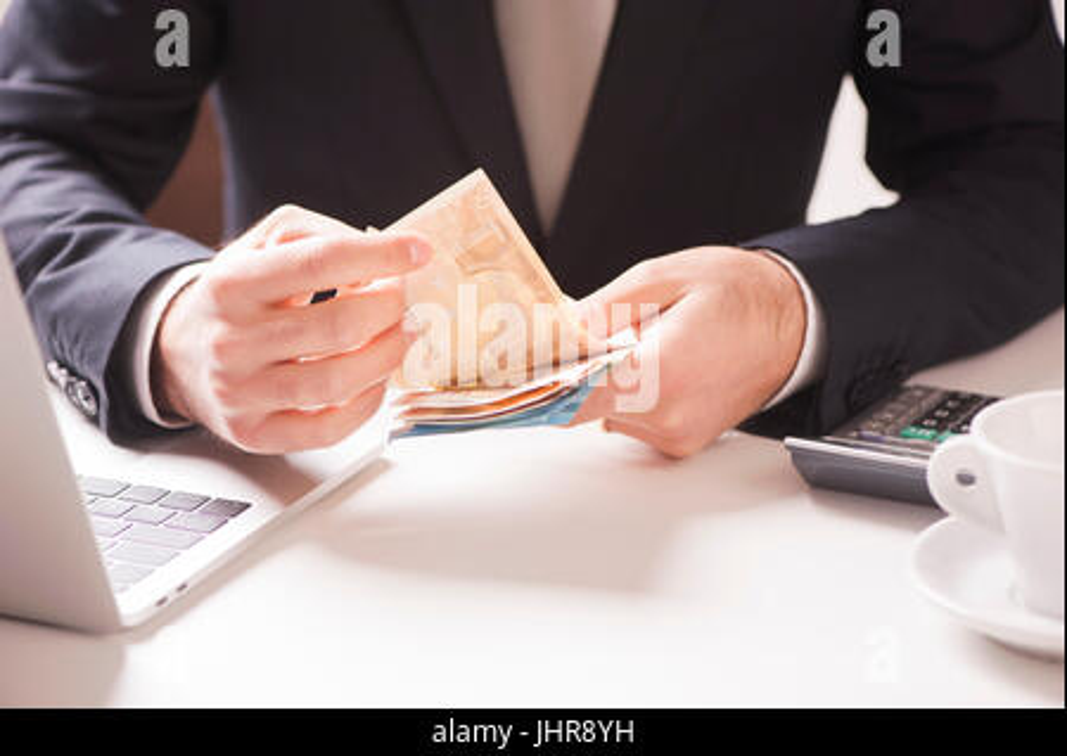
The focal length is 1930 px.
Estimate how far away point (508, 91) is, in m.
1.250
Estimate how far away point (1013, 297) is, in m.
1.155
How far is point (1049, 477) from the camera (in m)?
0.723
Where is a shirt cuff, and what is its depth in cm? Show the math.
Position in the image: (150, 337)
Edge pixels: (145, 415), (167, 273)
Size in the image = sqrt((167 - 145)**2 + (415 - 273)**2) = 144 px
Real size ~ 7.5 cm
Depth = focal length * real size / size in the image = 1930 * 7.5 / 144 = 100.5 cm
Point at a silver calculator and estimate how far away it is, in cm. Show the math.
Position in the image: (887, 444)
Edge pixels: (804, 479), (997, 399)
Size in the image = sqrt((997 - 804)**2 + (479 - 399)**2) = 209 px
Real size ~ 9.8 cm
Depth = focal length * real size / size in the image = 1930 * 9.8 / 209 = 90.5 cm
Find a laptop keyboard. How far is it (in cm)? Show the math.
Position in the image: (150, 524)
Edge pixels: (93, 529), (250, 505)
Size in the image = sqrt((250 - 93)**2 + (529 - 505)**2) = 159 px
Real size ~ 7.3 cm
Depth = focal length * real size / size in the image = 1930 * 7.3 / 159 = 88.6 cm
